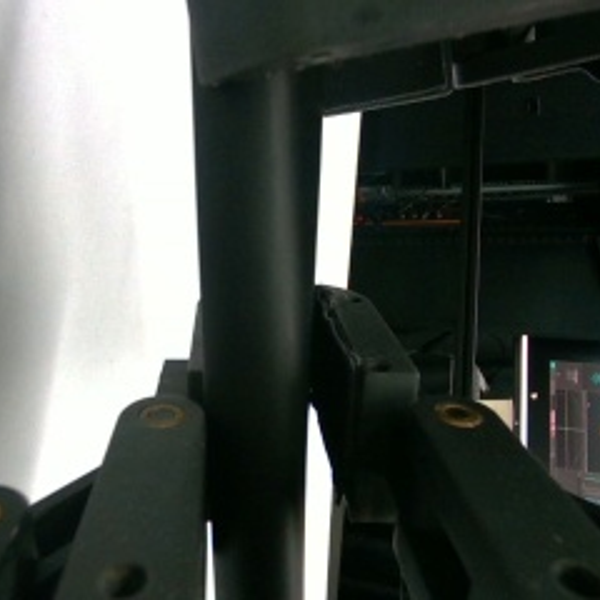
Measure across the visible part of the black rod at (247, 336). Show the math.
True size ≈ 1.3 cm
Endpoints: (203, 336), (308, 336)
Apparent size = 308 − 203 = 105 px
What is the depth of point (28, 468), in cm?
14.0
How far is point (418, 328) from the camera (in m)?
1.862
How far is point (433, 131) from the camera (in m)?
1.513
